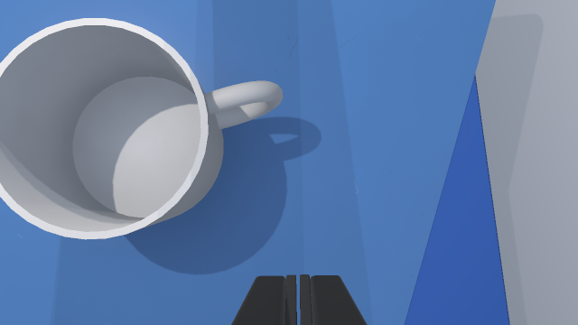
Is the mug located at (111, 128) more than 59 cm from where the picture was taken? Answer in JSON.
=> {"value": false}
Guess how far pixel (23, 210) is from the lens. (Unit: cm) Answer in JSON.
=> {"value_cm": 16.0}
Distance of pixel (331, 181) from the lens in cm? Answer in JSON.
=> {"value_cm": 25.3}
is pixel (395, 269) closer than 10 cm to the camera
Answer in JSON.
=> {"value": false}
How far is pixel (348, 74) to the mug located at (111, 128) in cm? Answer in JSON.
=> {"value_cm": 14.9}
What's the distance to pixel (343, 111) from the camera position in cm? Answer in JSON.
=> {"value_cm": 25.7}
